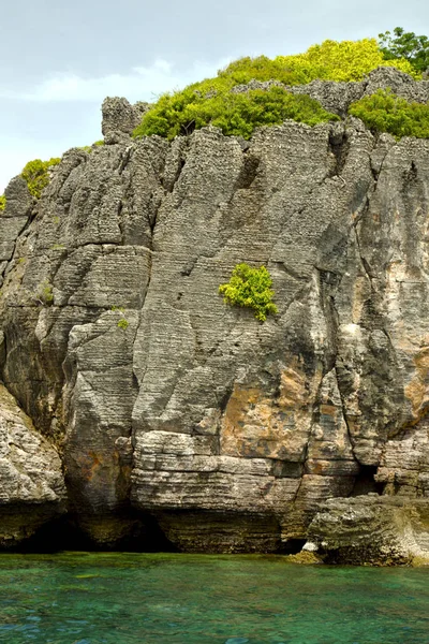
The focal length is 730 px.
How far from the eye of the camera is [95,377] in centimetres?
1658

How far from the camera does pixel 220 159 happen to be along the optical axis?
17.6 m

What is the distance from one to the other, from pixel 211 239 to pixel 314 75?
7.34 meters

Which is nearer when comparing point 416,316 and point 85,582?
point 85,582

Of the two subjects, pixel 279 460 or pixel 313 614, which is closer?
pixel 313 614

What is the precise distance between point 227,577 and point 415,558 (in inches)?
168

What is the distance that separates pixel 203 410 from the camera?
16422mm

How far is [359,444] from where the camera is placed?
56.4 ft

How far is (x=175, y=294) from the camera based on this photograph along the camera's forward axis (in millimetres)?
16781

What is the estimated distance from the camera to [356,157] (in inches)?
701

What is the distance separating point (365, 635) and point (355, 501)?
5923 millimetres

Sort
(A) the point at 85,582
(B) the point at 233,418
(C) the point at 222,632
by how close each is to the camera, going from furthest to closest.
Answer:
(B) the point at 233,418
(A) the point at 85,582
(C) the point at 222,632

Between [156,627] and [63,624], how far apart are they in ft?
4.15

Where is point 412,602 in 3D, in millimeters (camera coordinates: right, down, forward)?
(3119, 4420, 11461)

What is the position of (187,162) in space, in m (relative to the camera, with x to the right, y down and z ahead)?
(-0.66, -3.86, 17.61)

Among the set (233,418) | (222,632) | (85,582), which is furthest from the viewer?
(233,418)

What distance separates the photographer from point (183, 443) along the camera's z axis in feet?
53.1

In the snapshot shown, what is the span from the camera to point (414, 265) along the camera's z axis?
17.8m

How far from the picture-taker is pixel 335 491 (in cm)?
1712

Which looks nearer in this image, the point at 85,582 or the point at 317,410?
the point at 85,582

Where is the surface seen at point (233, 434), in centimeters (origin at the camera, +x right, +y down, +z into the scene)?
(43, 255, 1655)

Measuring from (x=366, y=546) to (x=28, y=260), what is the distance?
10755mm

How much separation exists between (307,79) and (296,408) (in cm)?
967
